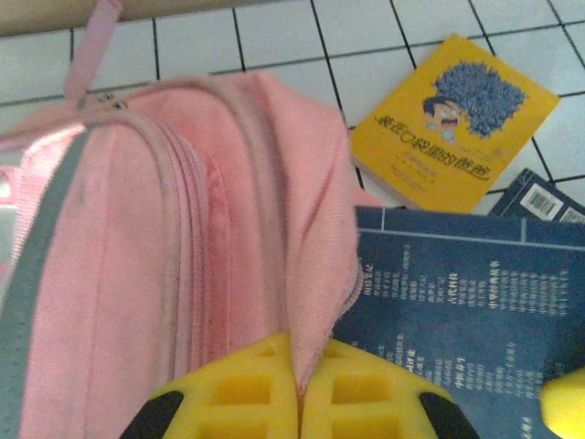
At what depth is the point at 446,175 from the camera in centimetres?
36.2

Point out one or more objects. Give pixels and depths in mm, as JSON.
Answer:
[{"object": "yellow book", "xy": [452, 123], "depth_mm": 383}, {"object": "student bag", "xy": [138, 257], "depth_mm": 143}]

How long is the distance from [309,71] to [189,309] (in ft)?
1.162

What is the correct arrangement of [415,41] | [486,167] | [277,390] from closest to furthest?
[277,390] → [486,167] → [415,41]

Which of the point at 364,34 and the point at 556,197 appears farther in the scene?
the point at 364,34

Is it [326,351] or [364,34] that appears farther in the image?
[364,34]

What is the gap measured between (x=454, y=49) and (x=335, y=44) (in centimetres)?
13.8

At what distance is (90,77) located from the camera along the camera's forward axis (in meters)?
0.418

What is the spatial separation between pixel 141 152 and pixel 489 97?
38.8 centimetres

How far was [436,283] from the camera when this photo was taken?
12.9 centimetres

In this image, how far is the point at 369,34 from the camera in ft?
1.444

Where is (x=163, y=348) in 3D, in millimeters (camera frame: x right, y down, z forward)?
(-49, 48, 137)

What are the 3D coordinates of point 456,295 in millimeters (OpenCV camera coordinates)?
(58, 26, 127)

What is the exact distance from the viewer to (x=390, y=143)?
37.6 cm

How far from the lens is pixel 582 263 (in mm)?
122

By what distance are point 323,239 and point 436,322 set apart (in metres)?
0.064

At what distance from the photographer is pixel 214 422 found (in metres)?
0.059

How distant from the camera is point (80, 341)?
13.9 centimetres
